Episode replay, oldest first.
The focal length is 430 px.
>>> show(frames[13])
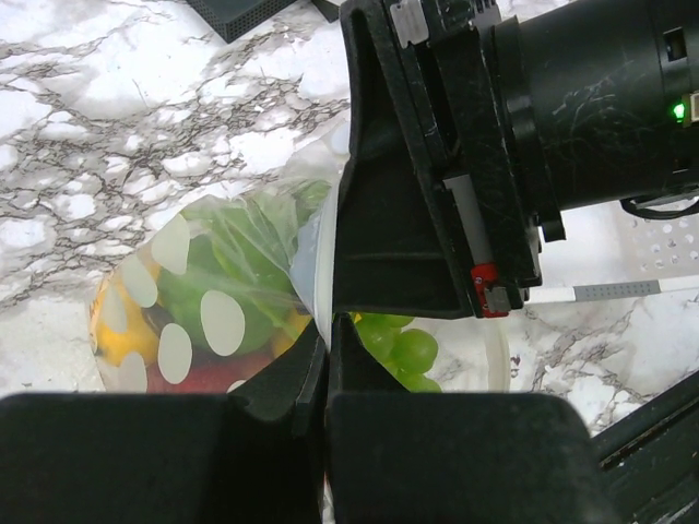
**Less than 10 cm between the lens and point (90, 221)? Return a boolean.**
False

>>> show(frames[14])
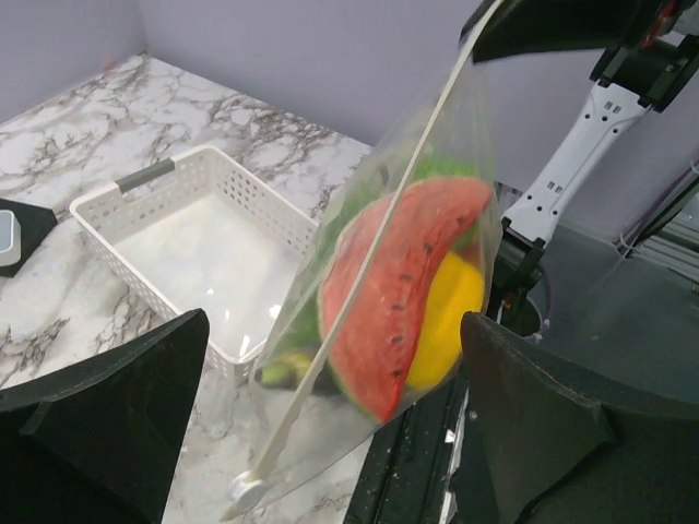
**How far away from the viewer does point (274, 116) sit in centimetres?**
83.3

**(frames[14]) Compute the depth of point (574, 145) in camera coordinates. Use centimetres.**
49.2

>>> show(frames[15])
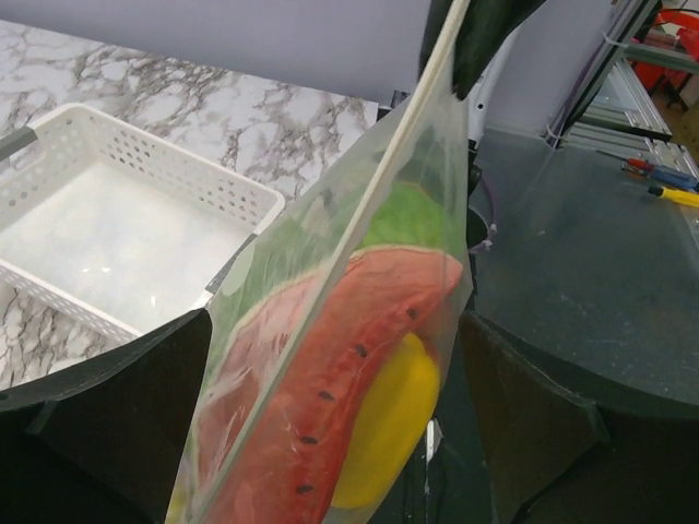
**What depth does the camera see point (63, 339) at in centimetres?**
41.9

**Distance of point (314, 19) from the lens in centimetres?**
69.1

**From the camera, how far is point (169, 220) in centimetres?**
52.2

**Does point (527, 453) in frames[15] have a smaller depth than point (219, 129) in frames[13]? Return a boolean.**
True

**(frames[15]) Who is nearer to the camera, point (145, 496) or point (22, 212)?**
point (145, 496)

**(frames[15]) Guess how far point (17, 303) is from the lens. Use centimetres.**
43.2

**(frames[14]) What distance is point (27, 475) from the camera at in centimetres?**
6.7

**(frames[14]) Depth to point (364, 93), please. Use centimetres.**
80.1

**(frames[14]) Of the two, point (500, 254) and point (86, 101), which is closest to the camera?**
point (500, 254)

